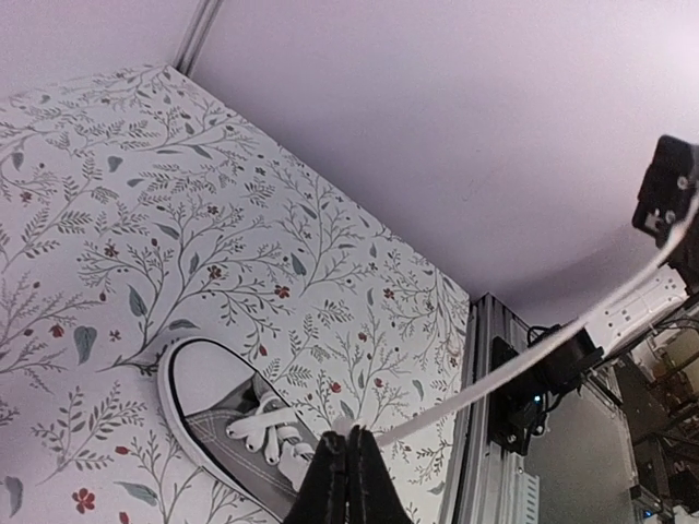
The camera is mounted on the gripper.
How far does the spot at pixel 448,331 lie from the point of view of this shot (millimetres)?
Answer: 515 millimetres.
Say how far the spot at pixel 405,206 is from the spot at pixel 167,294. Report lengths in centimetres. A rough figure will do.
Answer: 43 centimetres.
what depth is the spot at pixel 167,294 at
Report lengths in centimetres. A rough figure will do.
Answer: 31 centimetres.
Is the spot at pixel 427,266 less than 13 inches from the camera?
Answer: No.
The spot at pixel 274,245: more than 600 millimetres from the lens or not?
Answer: No.
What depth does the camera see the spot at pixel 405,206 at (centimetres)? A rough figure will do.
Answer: 63 centimetres.
